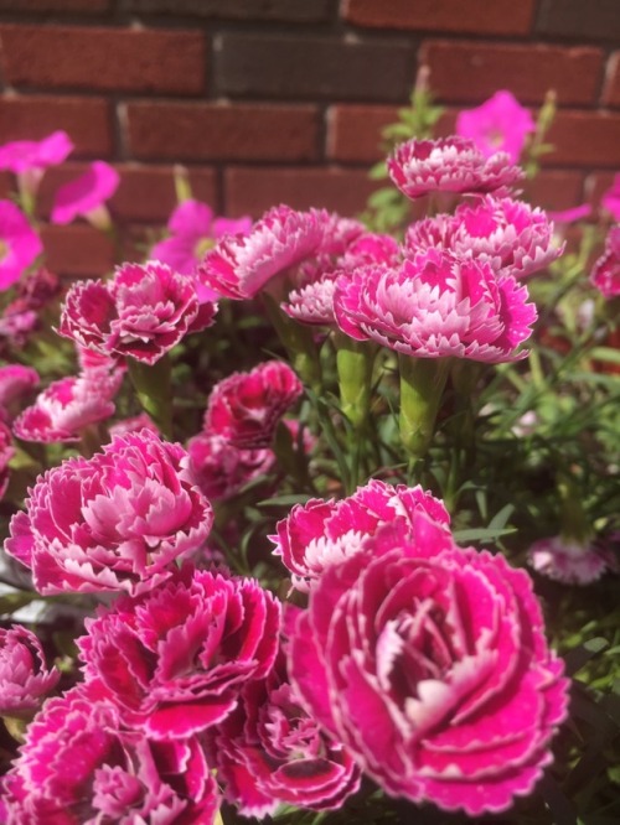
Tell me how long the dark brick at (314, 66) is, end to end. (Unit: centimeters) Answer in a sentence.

The longest measurement of the dark brick at (314, 66) is around 20.1 cm.

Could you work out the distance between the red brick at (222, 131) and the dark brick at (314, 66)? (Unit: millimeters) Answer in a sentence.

The distance of the red brick at (222, 131) from the dark brick at (314, 66) is about 120 mm.

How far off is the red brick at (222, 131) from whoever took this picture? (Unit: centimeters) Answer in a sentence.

The red brick at (222, 131) has a depth from the camera of 118.9 cm.

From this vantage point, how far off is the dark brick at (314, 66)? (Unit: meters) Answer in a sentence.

From where the picture was taken, the dark brick at (314, 66) is about 1.146 m away.

